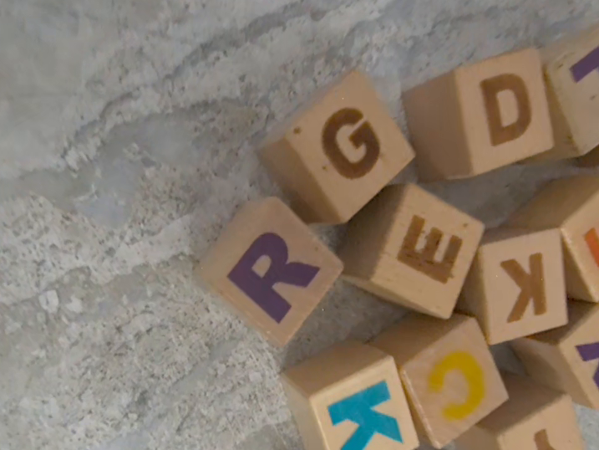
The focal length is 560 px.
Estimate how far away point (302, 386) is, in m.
0.173
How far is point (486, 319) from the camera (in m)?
0.175
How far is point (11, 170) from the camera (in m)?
0.166
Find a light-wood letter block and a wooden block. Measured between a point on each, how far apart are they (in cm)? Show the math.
Light-wood letter block: pixel (341, 150), depth ≈ 15.8 cm
Wooden block: pixel (408, 251), depth ≈ 16.6 cm
Gap across the image ≈ 3.4 cm
Depth gap = 16.6 − 15.8 = 0.8 cm
Straight-line distance = √(gap across the image² + depth gap²) = √(3.4² + 0.8²) = 3.5 cm
